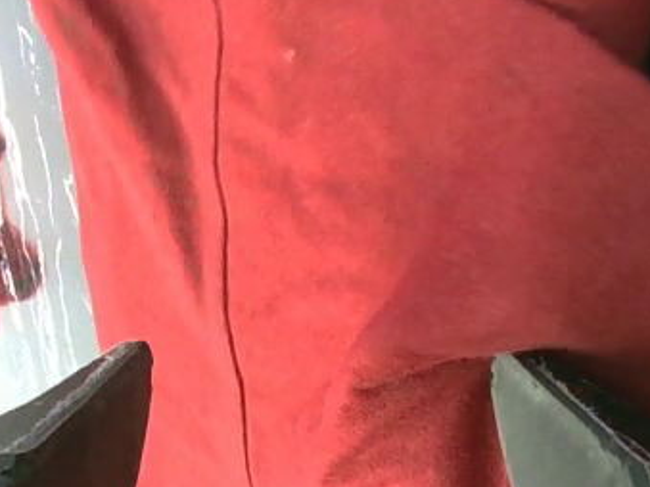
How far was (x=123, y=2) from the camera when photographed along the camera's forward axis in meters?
0.22

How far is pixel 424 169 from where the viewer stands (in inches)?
5.56

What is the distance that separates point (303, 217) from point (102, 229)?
0.431ft

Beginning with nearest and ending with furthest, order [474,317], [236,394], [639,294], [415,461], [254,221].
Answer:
[639,294] < [474,317] < [415,461] < [254,221] < [236,394]

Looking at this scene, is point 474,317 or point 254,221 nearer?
point 474,317

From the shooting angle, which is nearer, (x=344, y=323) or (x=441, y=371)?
(x=441, y=371)

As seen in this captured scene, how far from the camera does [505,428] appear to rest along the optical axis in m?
0.14

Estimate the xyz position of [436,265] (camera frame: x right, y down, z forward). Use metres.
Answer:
(0.021, 0.004, 0.140)

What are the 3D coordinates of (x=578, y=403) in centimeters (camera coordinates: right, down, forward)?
(3.6, 2.3, 10.5)

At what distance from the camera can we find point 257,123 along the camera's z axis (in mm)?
180

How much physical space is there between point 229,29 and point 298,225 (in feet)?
0.16

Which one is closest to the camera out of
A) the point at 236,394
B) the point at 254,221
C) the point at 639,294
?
the point at 639,294

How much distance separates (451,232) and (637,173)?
0.04 m

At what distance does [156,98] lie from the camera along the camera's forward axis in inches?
8.86

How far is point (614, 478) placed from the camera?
3.44 inches

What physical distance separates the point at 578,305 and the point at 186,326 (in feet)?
0.48

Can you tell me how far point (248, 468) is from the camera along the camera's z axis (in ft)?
0.76

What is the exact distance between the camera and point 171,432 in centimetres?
27.5

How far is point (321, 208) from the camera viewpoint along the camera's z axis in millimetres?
168

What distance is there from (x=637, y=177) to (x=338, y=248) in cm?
7.3

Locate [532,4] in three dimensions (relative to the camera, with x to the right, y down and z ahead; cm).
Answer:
(3.2, -3.7, 11.7)

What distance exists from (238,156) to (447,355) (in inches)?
3.11
